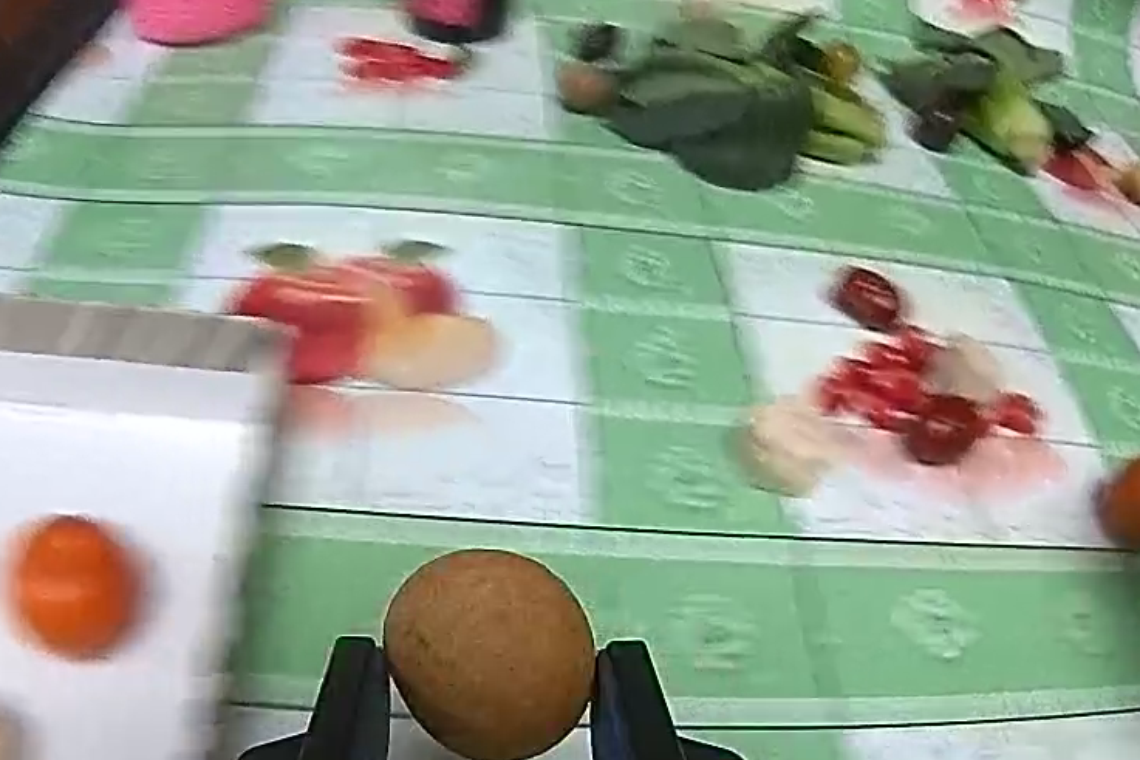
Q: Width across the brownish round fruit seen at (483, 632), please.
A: 2.5 centimeters
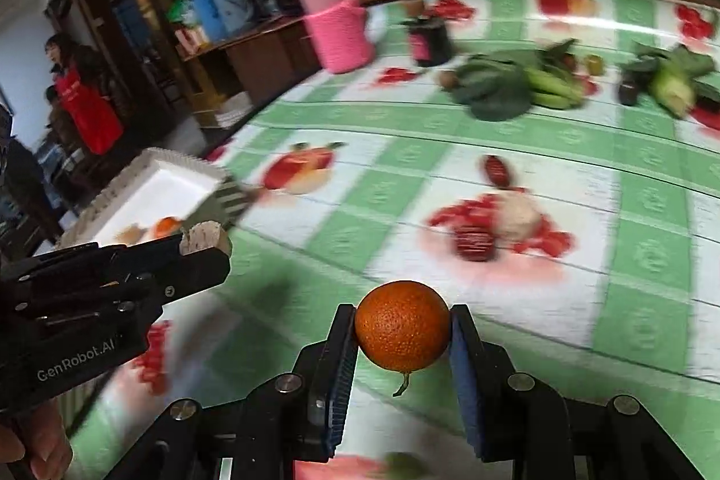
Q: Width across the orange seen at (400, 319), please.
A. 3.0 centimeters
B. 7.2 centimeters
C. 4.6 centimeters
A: A
